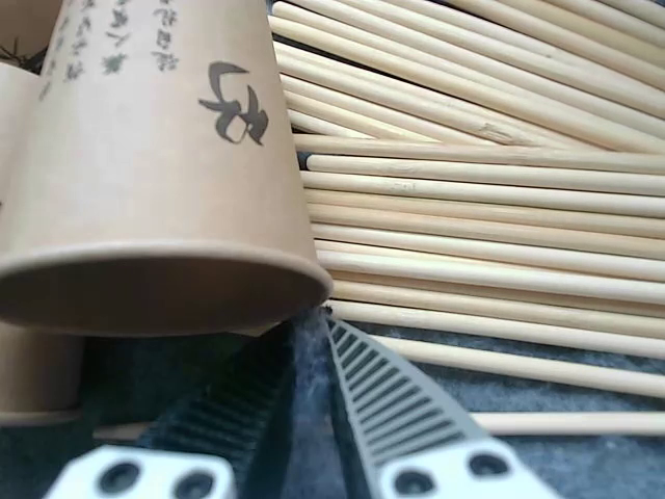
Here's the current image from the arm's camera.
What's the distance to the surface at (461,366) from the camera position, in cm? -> 13.1 centimeters.
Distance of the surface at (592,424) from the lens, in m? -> 0.122 meters.
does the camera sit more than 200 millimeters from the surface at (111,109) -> No.
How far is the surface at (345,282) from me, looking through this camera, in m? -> 0.141 meters.
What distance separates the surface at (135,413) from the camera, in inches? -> 5.8 inches.
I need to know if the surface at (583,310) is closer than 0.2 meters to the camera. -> Yes.
